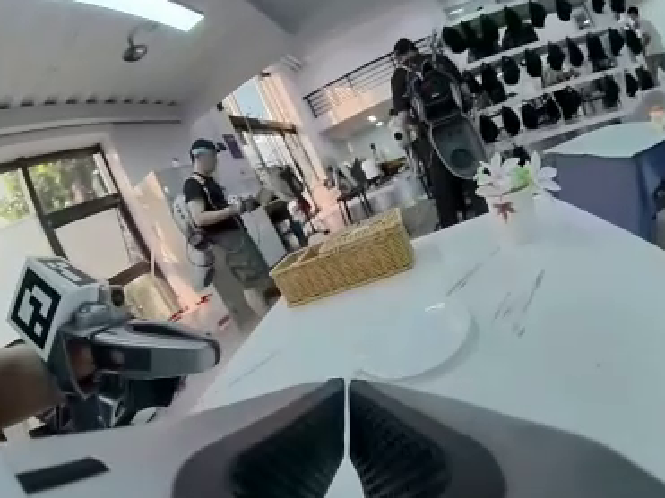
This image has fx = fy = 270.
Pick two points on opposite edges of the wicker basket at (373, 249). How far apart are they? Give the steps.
Physical span ≈ 30.4 cm
Edges: (274, 281), (407, 237)
Span in the image = √((407 − 274)² + (281 − 237)²) = 140 px
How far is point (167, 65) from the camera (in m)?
2.249
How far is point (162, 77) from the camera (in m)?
2.403
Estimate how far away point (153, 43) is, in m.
1.816
